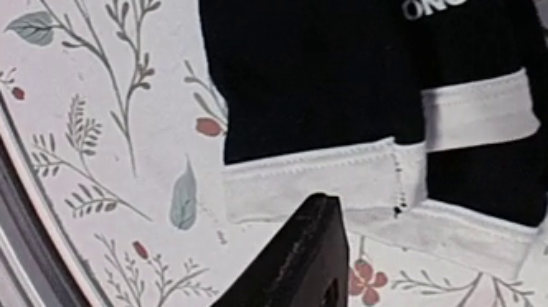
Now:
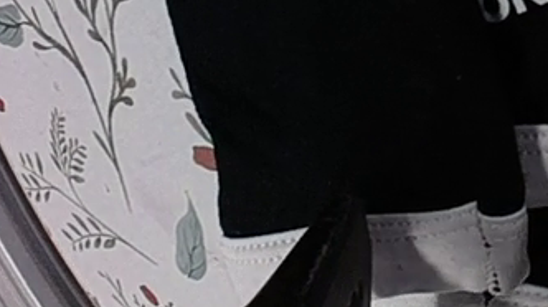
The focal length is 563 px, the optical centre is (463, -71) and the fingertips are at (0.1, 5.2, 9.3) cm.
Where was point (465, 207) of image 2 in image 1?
[386, 140]
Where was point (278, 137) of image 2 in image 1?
[275, 93]
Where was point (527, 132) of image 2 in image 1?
[429, 94]
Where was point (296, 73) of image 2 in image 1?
[292, 49]
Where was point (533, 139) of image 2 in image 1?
[432, 98]
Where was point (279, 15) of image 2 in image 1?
[284, 13]
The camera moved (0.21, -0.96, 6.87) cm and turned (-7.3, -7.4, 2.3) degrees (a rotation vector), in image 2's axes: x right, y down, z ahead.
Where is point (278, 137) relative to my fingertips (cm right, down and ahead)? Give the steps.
Same point in image 1: (275, 93)
Lens distortion: large, but it mostly cancels out here
Corrected for the turn = (275, 93) rotated by (7.3, 7.4, -2.3) degrees = (362, 19)
Parallax in y = 19 - 137 = -118 px
Pixels from centre = 19 - (-71) = 90 px
Depth = (focal length * move down - pixels from centre * move ahead) / parallax = (563 * (-0.96) - 90 * 6.87) / (-118) = (-540.48 - 618.3) / (-118) = -1158.78 / (-118) = 9.8 cm
Right of the camera ~ -3.5 cm
Down from the camera ~ 4.0 cm
From the fingertips = (right, down, depth) - fingertips = (-3.5, 4.0, 9.8) - (0.1, 5.2, 9.3) = (-3.6, -1.2, 0.5) cm
Would the fingertips close on that exact spot? maybe
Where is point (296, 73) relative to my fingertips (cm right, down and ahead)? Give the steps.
Same point in image 1: (292, 49)
Lens distortion: large, but it mostly cancels out here
Corrected for the turn = (292, 49) rotated by (7.3, 7.4, -2.3) degrees = (375, -22)
Parallax in y = -22 - 73 = -95 px
Pixels from centre = -22 - (-71) = 49 px
Depth = (focal length * move down - pixels from centre * move ahead) / parallax = (563 * (-0.96) - 49 * 6.87) / (-95) = (-540.48 - 336.63) / (-95) = -877.11 / (-95) = 9.2 cm
Right of the camera ~ -2.9 cm
Down from the camera ~ 2.5 cm
From the fingertips = (right, down, depth) - fingertips = (-2.9, 2.5, 9.2) - (0.1, 5.2, 9.3) = (-3.0, -2.7, -0.1) cm
Would the fingertips close on that exact spot? no
